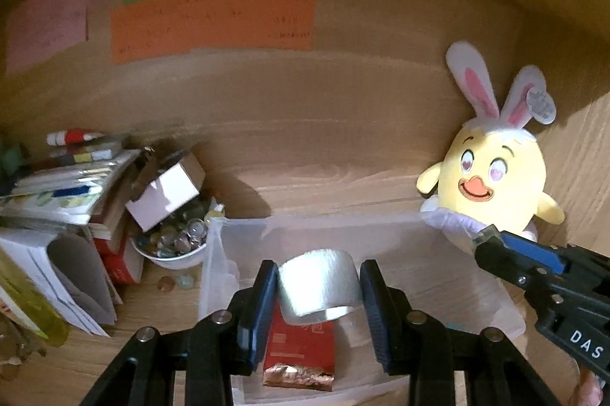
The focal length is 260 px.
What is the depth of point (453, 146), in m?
0.32
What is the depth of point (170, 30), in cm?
17.9
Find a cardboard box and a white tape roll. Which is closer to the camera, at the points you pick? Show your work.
Cardboard box: pixel (179, 184), depth ≈ 21.0 cm
White tape roll: pixel (319, 286), depth ≈ 9.9 cm
Depths: 9.9 < 21.0
Closer to the camera: white tape roll
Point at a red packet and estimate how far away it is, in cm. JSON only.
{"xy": [300, 354], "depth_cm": 18.3}
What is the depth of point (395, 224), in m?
0.27
